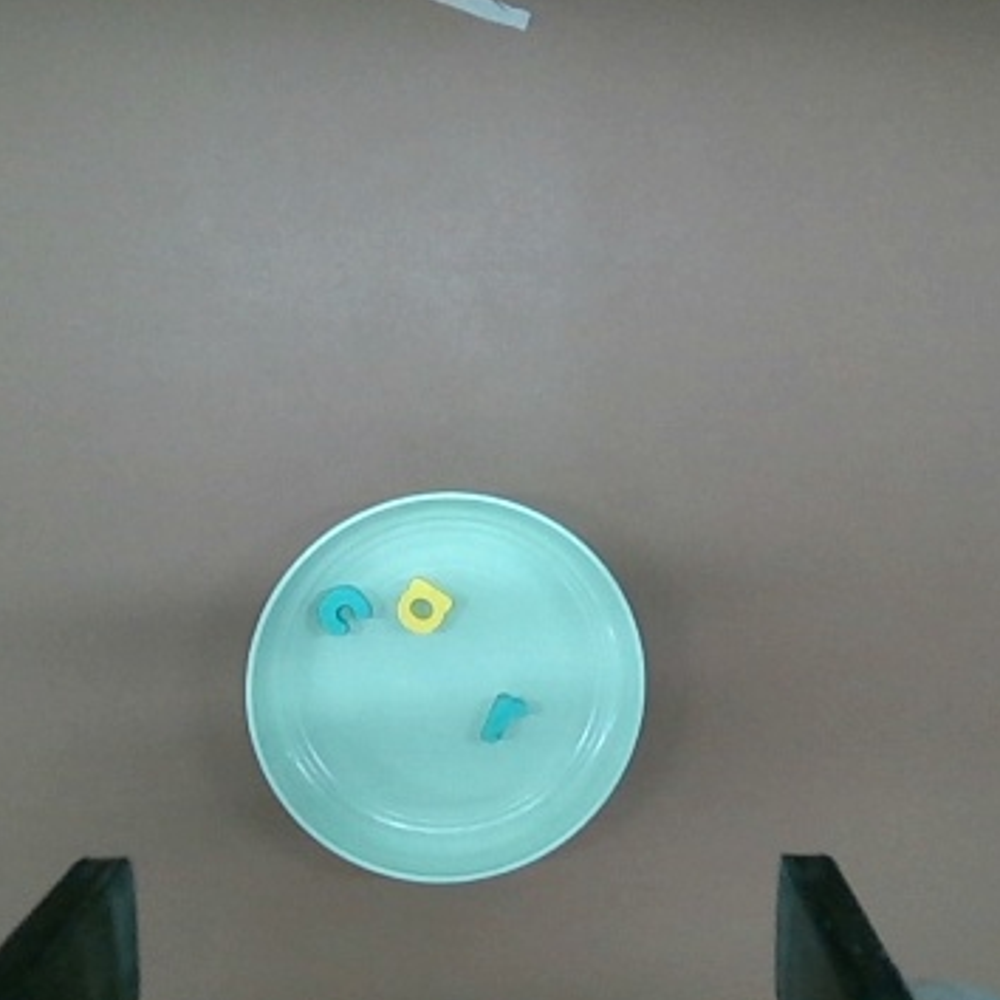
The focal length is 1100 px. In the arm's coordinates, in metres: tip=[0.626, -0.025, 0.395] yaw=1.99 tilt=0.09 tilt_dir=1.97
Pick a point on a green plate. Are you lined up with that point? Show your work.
Green plate: pixel (385, 752)
Spot straight below the gripper: (436, 522)
Gap right in the image ≈ -0.030 m
Gap up in the image ≈ -0.119 m
Image right, in the arm's axes = (cos(yaw), sin(yaw)) = (cos(1.99), sin(1.99)) = (-0.407, 0.913)
Image up, in the arm's axes = (-sin(yaw), cos(yaw)) = (-0.913, -0.407)
Move = gap right · image right + gap up · image up = -0.030 · (-0.407, 0.913) + (-0.119) · (-0.913, -0.407) = (0.121, 0.021) m
Target = tip + move = (0.626, -0.025) + (0.121, 0.021) = (0.747, -0.004) m
Distance to move = √(0.121² + 0.021²) = 0.123 m
Lined up (within 0.02 m)? 0.123 ≥ 0.02, so no
